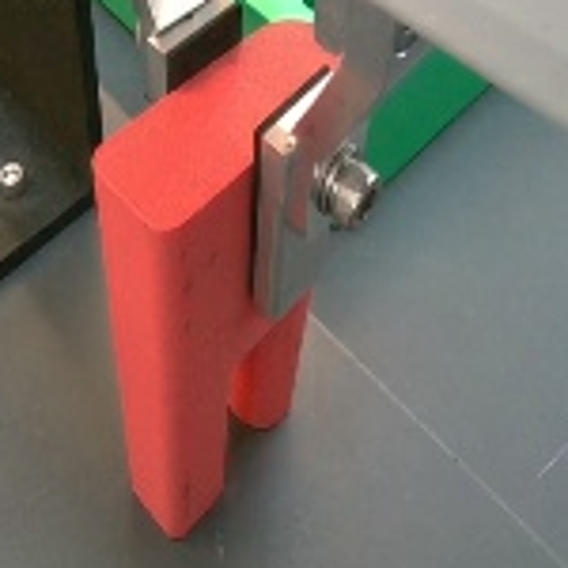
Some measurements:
I want to know how far the point at (73, 471) is from the camera. Measure in m. -> Somewhere near 0.185 meters.
How far off is the point at (32, 524) from whoever took this picture (m)? -> Maybe 0.174 meters.
How far is the point at (9, 107) from the point at (32, 524) (m)? -> Approximately 0.150 meters.
The point at (494, 388) is how far from the camera (m)? -> Depth: 0.227 meters.
